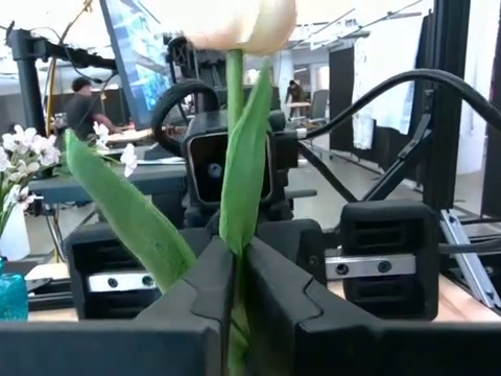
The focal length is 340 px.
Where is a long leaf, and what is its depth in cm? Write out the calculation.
Location: (146, 233)
Edges: (107, 218), (139, 192)
Size in pixels = √((139 - 107)² + (218 - 192)²) = 41 px
Actual size ≈ 1.3 cm
Depth = focal length × actual size / size in pixels = 340 × 1.3 / 41 = 10.8 cm
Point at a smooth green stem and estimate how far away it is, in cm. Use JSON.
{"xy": [235, 55], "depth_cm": 9.9}
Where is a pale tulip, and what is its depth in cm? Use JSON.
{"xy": [248, 25], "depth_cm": 9.2}
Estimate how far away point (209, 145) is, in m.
0.18
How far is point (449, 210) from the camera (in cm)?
53.4
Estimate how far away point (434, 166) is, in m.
0.52
